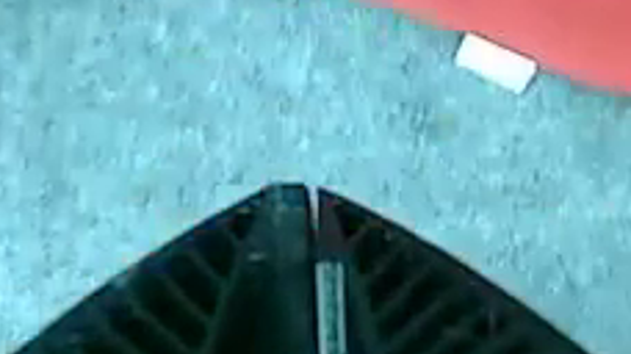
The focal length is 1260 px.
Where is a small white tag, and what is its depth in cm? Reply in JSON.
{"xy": [488, 59], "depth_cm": 24.1}
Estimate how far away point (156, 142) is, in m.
0.244
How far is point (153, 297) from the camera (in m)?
0.114
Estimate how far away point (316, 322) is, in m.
0.123
